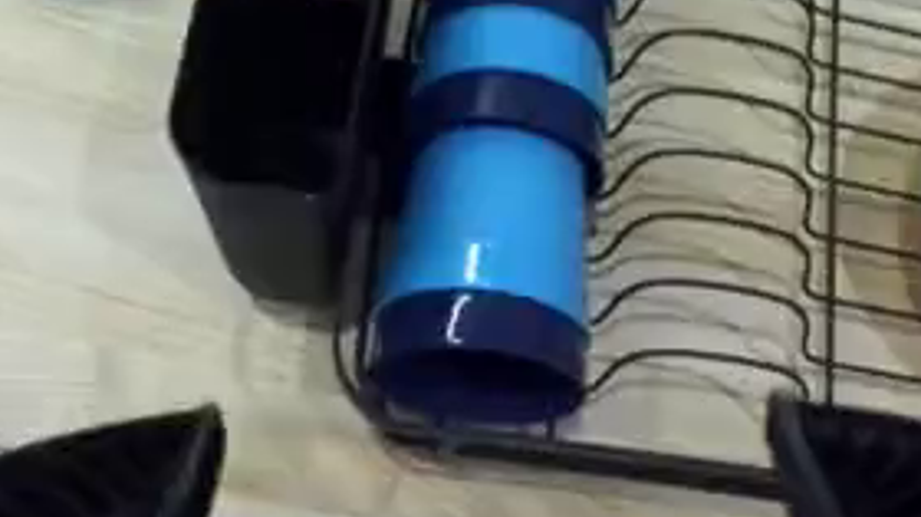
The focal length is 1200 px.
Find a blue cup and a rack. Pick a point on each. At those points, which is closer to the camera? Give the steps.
Blue cup: pixel (481, 304), depth ≈ 37.8 cm
Rack: pixel (804, 37), depth ≈ 54.4 cm
Comparison: 37.8 < 54.4
Closer to the camera: blue cup
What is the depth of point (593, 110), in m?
0.424
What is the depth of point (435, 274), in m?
0.385
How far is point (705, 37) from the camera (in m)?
0.535
